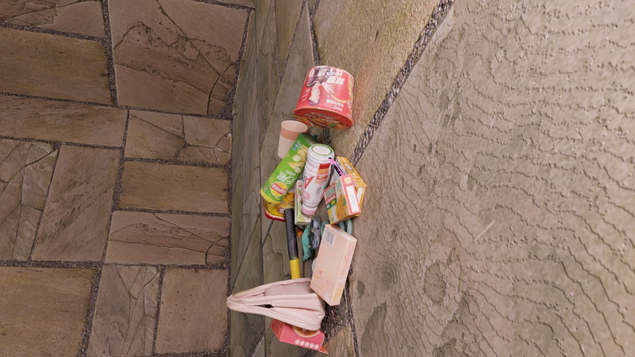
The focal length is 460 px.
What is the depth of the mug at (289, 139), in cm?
142.2
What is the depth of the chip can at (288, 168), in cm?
128.8
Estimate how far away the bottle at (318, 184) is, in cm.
118.3
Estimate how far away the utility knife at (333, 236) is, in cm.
109.2
